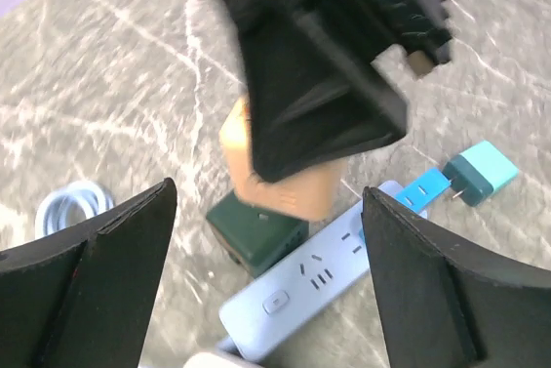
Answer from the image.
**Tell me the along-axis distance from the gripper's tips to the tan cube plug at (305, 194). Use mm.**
About 29 millimeters

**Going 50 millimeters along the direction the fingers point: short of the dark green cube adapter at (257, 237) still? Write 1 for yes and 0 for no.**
0

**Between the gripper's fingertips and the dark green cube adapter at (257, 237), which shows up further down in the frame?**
The dark green cube adapter at (257, 237)

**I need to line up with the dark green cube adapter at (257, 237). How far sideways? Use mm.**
Left: 12 millimeters

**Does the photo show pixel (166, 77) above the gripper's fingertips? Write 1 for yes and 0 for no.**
1

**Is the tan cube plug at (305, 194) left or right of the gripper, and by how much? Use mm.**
Right: 17 millimeters

